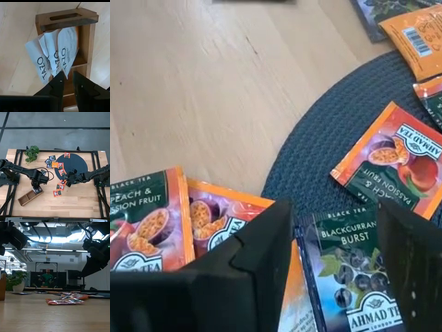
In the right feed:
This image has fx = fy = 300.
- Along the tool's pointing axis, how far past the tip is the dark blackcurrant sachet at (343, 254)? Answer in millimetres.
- 41 millimetres from the fingertips.
